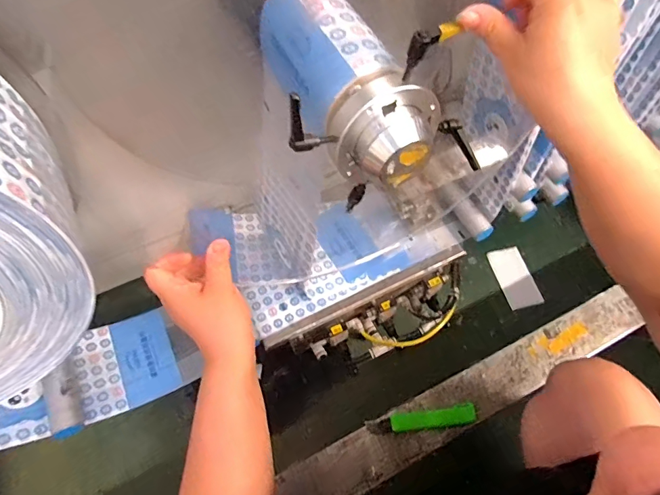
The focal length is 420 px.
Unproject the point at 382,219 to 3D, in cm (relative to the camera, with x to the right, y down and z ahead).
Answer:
(10.3, -5.2, 79.3)

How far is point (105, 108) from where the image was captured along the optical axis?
0.48m

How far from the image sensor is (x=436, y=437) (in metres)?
0.62

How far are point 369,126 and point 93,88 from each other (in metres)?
0.30

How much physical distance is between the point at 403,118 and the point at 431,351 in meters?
0.66

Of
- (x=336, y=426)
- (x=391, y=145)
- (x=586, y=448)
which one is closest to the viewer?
(x=391, y=145)

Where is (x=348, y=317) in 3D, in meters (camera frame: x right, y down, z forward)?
(0.037, 0.123, 0.726)

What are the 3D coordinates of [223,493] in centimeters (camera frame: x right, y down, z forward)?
(-8.9, 21.2, 36.2)

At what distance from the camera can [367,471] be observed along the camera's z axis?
59.4 cm

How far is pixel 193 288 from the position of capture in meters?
0.42

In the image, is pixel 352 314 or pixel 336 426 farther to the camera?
pixel 336 426

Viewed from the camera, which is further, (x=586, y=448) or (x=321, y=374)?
(x=321, y=374)

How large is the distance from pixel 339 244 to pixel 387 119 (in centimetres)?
41.5

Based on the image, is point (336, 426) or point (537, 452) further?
point (336, 426)

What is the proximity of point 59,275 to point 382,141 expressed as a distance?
317 mm

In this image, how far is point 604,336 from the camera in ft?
2.27

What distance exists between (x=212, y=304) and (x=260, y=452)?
148mm

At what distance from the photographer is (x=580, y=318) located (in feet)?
2.32

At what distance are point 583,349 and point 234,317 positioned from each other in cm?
60.3

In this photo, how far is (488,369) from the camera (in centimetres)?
67.8

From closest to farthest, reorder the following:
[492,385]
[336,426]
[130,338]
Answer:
[492,385], [130,338], [336,426]

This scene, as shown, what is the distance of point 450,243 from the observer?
29.98 inches

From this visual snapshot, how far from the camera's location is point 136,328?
2.432 feet
